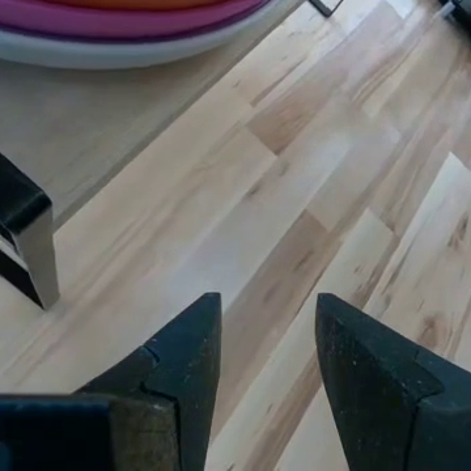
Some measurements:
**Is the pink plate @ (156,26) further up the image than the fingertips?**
Yes.

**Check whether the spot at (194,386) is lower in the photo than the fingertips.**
Yes.

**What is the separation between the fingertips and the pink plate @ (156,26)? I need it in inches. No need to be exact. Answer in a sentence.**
The separation between the fingertips and the pink plate @ (156,26) measures 3 in.

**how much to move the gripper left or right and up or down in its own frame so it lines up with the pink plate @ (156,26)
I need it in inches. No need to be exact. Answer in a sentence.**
Aligning the claw with the pink plate @ (156,26) in gripper coordinates takes 1 in left and 3 in up.

